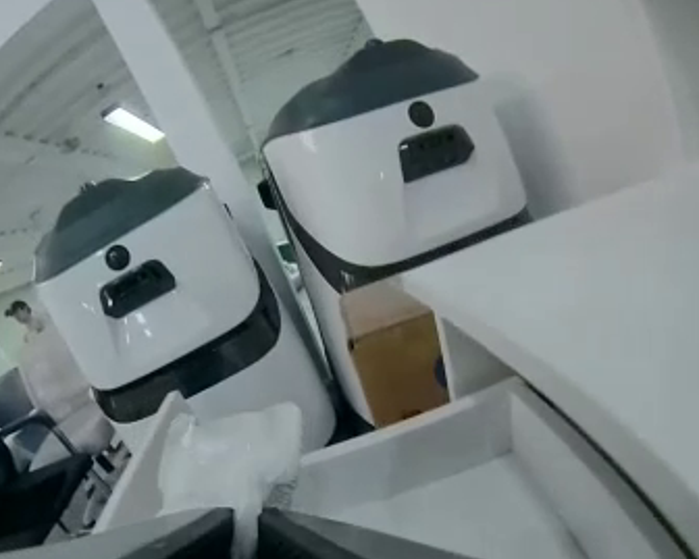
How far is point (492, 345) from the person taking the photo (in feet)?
0.518

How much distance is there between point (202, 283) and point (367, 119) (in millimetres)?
461

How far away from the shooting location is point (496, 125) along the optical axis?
0.688 meters

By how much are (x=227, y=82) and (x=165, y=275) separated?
3817 millimetres

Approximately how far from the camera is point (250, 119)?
16.532 ft

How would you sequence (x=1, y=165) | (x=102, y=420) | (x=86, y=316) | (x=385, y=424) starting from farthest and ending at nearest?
(x=1, y=165) > (x=102, y=420) > (x=86, y=316) > (x=385, y=424)

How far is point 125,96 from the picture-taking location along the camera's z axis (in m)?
2.504

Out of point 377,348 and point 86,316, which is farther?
point 86,316

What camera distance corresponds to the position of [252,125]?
5.302m

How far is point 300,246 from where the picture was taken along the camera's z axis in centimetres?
81.1

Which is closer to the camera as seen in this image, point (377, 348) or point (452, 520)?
point (452, 520)

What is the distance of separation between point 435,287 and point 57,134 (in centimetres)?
374.3

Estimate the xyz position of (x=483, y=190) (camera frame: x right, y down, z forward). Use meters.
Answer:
(0.285, -0.191, 0.687)

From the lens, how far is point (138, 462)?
0.161 m

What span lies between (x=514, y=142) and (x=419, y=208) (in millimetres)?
491

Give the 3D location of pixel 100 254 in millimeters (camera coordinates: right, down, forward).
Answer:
(-493, -76, 516)

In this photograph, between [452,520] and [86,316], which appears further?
[86,316]

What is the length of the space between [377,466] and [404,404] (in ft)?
0.574

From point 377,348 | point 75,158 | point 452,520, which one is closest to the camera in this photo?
point 452,520

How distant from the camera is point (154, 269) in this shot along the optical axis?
565mm

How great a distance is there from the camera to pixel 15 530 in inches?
14.86

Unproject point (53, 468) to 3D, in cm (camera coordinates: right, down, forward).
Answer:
(-101.7, 63.8, 63.6)

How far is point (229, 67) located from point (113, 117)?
56.13 inches
